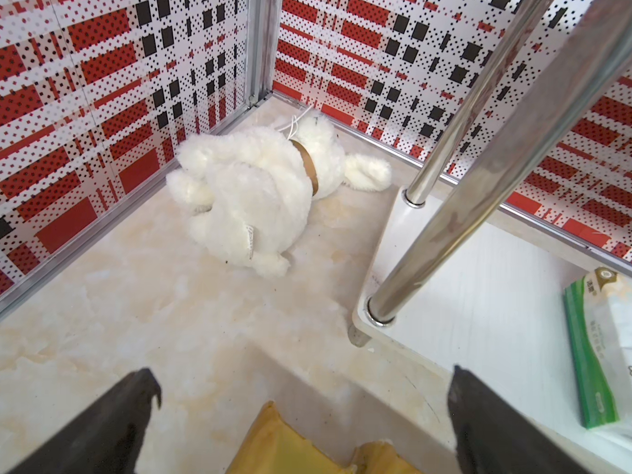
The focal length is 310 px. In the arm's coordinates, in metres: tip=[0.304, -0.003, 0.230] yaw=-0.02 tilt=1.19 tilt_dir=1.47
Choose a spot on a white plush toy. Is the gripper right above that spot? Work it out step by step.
White plush toy: pixel (262, 193)
Where the gripper would land: (253, 445)
Offset right in the picture ≈ -0.011 m, ignoring height (the point only appears right of the landing spot because of the viewpoint)
Offset up in the picture ≈ 0.185 m
Picture right, in the arm's axes = (cos(yaw), sin(yaw)) = (cos(-0.02), sin(-0.02)) = (1.000, -0.020)
Picture up, in the arm's axes = (-sin(yaw), cos(yaw)) = (0.020, 1.000)
Move = offset right · picture right + offset up · picture up = -0.011 · (1.000, -0.020) + 0.185 · (0.020, 1.000) = (-0.007, 0.185) m
New position = tip + move = (0.304, -0.003) + (-0.007, 0.185) = (0.297, 0.182) m
Length of the move = √((-0.007)² + 0.185²) = 0.185 m
Lined up (within 0.02 m)? 0.185 ≥ 0.02, so no
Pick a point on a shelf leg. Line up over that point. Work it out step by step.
Shelf leg: pixel (447, 226)
Where the gripper would land: (253, 445)
Offset right in the picture ≈ 0.098 m
Offset up in the picture ≈ 0.092 m
Picture right, in the arm's axes = (cos(yaw), sin(yaw)) = (cos(-0.02), sin(-0.02)) = (1.000, -0.020)
Picture up, in the arm's axes = (-sin(yaw), cos(yaw)) = (0.020, 1.000)
Move = offset right · picture right + offset up · picture up = 0.098 · (1.000, -0.020) + 0.092 · (0.020, 1.000) = (0.100, 0.090) m
New position = tip + move = (0.304, -0.003) + (0.100, 0.090) = (0.404, 0.087) m
Length of the move = √(0.100² + 0.090²) = 0.135 m
Lined up to begin with (within 0.02 m)? 0.135 ≥ 0.02, so no
